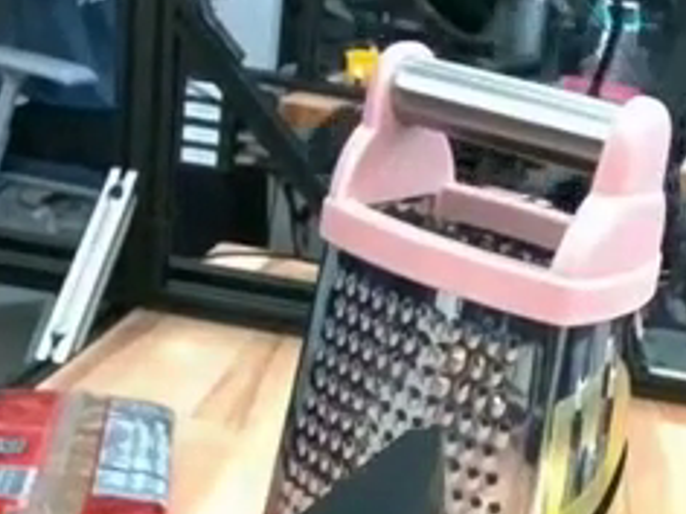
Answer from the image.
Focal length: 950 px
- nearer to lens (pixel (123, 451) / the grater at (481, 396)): The grater at (481, 396).
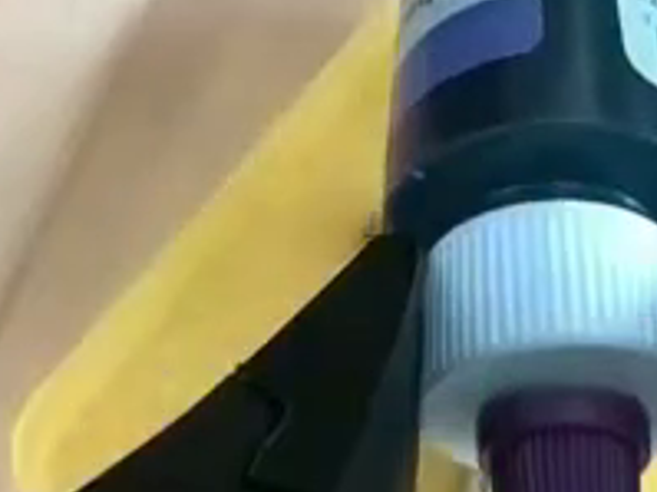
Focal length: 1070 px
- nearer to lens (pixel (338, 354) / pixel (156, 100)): Pixel (338, 354).
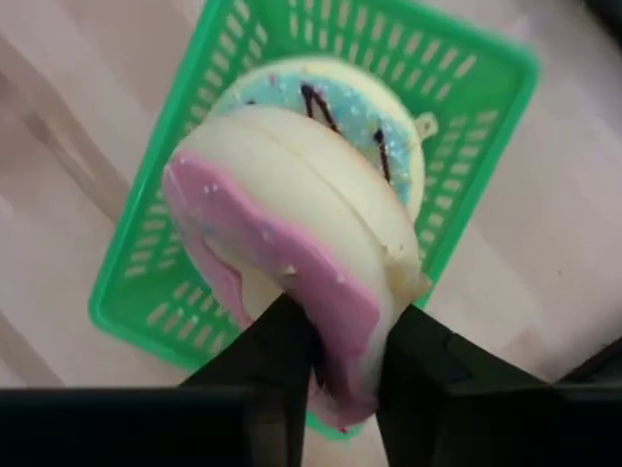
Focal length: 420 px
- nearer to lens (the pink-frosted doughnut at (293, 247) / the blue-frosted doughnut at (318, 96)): The pink-frosted doughnut.
